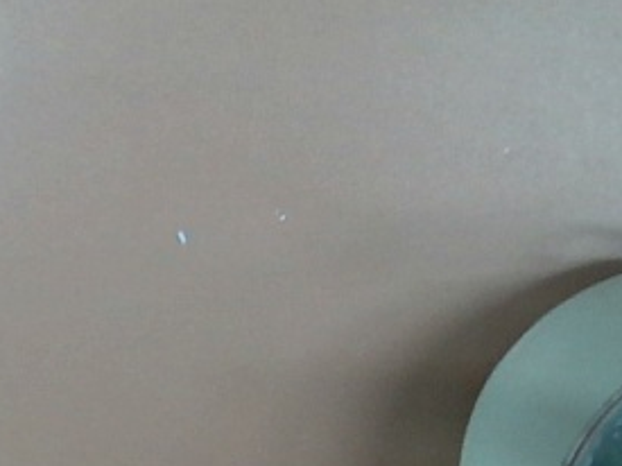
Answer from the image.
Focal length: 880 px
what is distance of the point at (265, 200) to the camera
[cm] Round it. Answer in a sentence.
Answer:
The range from the camera to the point at (265, 200) is 52 cm.
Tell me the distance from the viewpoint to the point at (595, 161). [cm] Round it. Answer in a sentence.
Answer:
The estimated depth of the point at (595, 161) from the camera is 55 cm.
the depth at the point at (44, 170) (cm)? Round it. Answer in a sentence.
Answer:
The point at (44, 170) sits 50 cm from the camera.
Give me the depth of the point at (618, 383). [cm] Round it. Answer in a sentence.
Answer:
The scene depth at the point at (618, 383) is 43 cm.
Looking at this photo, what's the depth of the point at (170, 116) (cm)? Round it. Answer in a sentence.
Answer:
The scene depth at the point at (170, 116) is 51 cm.
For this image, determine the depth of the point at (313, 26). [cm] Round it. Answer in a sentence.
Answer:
In camera coordinates, the point at (313, 26) has a depth of 52 cm.
